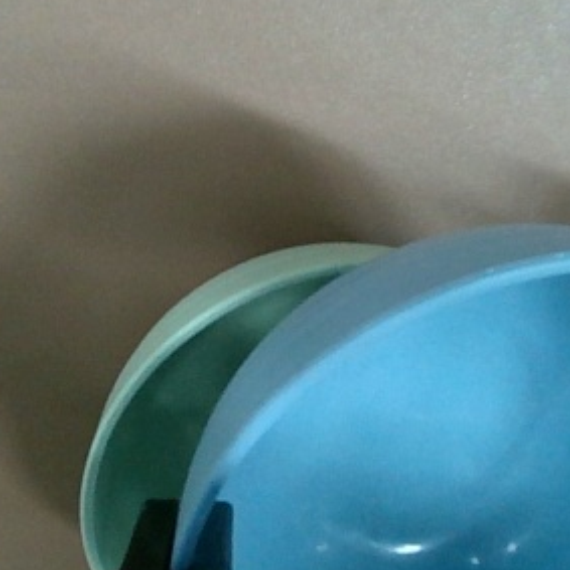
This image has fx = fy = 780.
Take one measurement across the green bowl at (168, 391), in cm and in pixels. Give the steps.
Real size ≈ 8.2 cm
Opposite edges: (81, 511), (304, 246)
Size in the image = √((304 - 81)² + (511 - 246)²) = 346 px
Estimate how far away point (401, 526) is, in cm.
19.6
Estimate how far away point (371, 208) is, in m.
0.232
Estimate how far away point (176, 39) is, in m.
0.203
